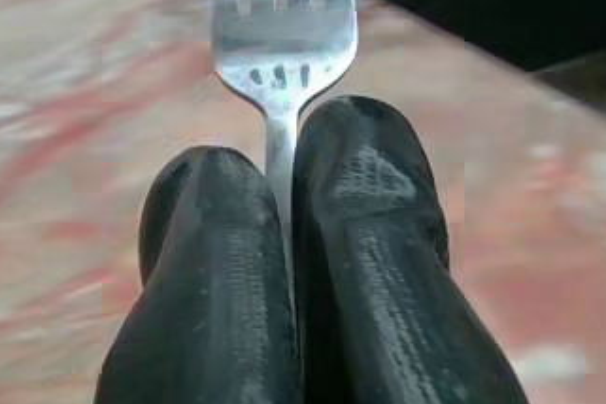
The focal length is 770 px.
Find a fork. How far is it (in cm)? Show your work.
Position in the image: (284, 51)
Edge pixels: (214, 48), (355, 48)
Span in pixels = 355 - 214 = 141 px
True span: about 2.3 cm
Depth = focal length * true span / span in pixels = 770 * 2.3 / 141 = 12.6 cm
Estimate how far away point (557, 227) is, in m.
0.299
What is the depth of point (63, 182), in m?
0.377
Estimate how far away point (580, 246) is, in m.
0.287
